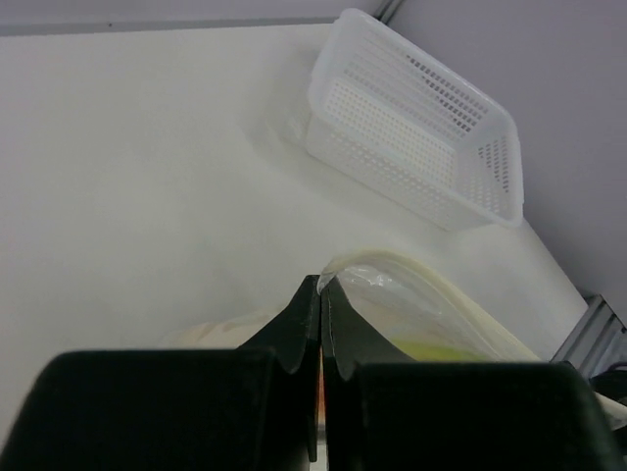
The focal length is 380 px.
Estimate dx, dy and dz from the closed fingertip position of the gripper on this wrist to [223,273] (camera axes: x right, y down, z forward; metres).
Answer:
(-0.105, 0.022, 0.272)

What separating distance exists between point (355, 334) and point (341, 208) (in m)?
0.449

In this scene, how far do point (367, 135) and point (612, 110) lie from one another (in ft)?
1.288

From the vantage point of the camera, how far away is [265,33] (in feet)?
2.056

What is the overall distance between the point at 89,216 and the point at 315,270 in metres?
0.254

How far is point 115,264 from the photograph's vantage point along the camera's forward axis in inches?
14.82

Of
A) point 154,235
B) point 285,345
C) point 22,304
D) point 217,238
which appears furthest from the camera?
point 217,238

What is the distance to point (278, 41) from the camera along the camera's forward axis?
633 millimetres

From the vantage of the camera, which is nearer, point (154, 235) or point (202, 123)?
point (154, 235)

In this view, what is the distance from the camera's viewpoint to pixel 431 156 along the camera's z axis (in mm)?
674

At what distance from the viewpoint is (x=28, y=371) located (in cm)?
31.3

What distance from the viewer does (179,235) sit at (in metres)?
0.419

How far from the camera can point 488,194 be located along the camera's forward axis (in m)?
0.602

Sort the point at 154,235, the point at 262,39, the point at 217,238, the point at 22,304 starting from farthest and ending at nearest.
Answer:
the point at 262,39 → the point at 217,238 → the point at 154,235 → the point at 22,304

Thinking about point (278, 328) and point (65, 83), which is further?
point (65, 83)

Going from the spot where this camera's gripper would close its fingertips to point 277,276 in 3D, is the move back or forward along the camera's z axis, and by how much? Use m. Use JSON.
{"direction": "forward", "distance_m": 0.300}

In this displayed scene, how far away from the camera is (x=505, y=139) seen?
0.635 m

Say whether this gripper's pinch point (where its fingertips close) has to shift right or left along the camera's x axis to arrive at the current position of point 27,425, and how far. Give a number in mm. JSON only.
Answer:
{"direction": "left", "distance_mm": 25}

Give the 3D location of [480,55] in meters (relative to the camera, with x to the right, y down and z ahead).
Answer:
(0.308, -0.343, 0.720)

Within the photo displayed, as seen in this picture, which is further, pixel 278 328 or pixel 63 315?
pixel 63 315

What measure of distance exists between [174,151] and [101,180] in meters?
0.090

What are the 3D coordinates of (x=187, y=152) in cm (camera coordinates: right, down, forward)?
(-16.0, -10.2, 46.6)

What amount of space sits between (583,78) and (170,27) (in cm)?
65.1

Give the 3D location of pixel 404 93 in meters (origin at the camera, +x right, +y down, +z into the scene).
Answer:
(0.147, -0.245, 0.657)

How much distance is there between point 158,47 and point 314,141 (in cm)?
25.3

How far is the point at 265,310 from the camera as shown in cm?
42.3

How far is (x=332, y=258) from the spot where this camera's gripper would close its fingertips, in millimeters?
335
